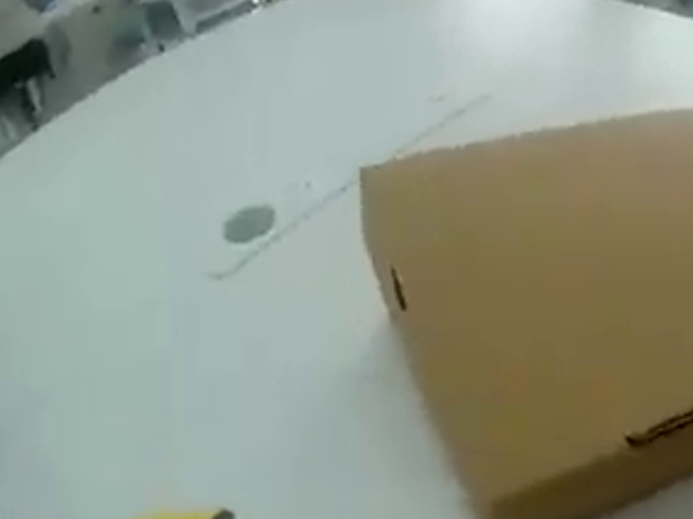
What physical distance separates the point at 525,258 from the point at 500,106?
316 mm

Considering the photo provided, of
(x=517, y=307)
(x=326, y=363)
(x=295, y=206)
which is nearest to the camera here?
(x=517, y=307)

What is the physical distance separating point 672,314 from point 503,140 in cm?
11.4

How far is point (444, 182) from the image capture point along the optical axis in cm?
20.3

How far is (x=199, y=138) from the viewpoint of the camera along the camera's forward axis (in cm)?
50.7

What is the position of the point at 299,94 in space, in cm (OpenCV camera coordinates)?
(-5.7, -17.3, 53.3)

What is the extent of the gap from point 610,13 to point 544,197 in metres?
0.635

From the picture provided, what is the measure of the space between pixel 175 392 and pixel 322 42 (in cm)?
52.2

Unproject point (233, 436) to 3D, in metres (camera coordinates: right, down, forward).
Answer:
(-0.061, 0.086, 0.248)

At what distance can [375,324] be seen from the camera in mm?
280

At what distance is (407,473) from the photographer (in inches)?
8.39

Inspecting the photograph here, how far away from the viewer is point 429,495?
0.203m

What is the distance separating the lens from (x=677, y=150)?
0.194m

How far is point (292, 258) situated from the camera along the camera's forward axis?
1.104ft

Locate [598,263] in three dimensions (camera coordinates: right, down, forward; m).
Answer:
(0.082, 0.001, 0.156)

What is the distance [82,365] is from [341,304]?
7.25 inches

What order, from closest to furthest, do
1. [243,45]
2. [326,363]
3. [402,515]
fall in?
1. [402,515]
2. [326,363]
3. [243,45]

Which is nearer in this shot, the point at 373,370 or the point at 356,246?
the point at 373,370

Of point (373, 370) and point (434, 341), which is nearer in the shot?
point (434, 341)

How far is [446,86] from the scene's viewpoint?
0.486 m

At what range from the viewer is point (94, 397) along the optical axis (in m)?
0.288

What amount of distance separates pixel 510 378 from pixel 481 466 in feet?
0.090

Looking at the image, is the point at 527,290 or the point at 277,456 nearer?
the point at 527,290
